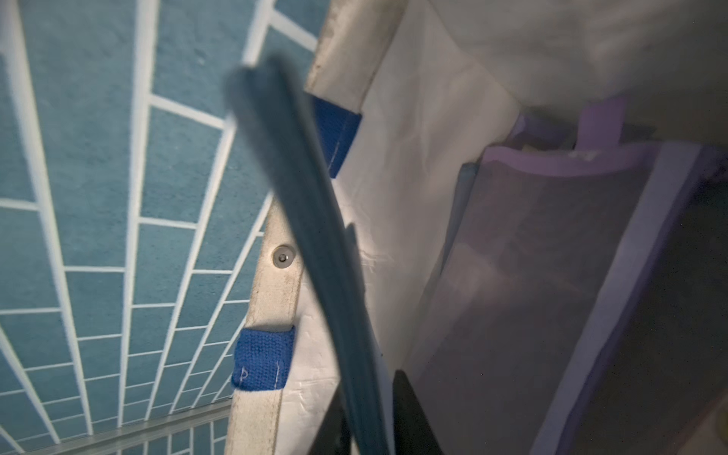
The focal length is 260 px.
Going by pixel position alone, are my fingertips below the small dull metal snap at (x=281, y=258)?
yes
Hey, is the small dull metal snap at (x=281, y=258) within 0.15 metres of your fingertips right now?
yes
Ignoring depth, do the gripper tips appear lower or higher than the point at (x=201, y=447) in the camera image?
higher
